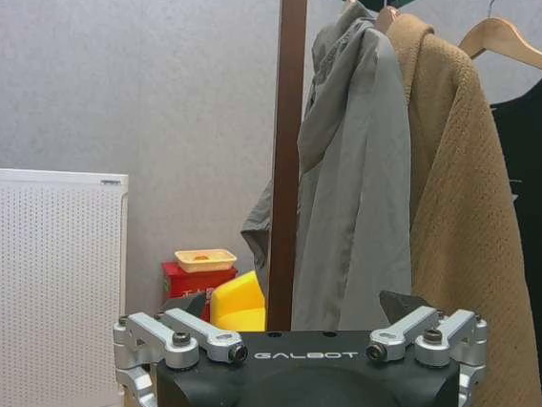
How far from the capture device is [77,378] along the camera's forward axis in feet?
5.00

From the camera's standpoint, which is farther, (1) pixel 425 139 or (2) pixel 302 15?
(2) pixel 302 15

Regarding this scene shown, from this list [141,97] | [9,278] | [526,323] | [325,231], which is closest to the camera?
[526,323]

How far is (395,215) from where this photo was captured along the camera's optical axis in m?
0.31

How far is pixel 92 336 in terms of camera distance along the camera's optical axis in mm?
1529

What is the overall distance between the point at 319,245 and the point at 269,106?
1728 mm

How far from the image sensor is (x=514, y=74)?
1.76 m

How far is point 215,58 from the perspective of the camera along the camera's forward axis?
6.552 feet

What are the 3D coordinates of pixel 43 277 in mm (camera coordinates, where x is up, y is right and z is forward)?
(-283, -867, 1422)

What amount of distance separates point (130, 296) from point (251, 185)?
0.88 meters

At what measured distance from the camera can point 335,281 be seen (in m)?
0.40

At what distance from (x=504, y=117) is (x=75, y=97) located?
173.6 cm

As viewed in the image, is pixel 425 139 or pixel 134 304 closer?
pixel 425 139

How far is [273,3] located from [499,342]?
6.918 feet

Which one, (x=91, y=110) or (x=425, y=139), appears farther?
(x=91, y=110)

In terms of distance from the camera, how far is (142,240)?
192.9 centimetres

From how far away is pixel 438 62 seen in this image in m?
0.38

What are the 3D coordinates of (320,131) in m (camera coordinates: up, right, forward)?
(0.087, 0.060, 0.458)

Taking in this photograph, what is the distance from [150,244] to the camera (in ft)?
6.39

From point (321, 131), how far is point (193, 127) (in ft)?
5.32

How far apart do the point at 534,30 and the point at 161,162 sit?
6.065ft

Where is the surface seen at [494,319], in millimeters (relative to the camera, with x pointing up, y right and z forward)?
(-103, 199, 327)

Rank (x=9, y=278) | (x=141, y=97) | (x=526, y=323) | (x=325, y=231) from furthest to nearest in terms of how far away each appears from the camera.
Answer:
1. (x=141, y=97)
2. (x=9, y=278)
3. (x=325, y=231)
4. (x=526, y=323)
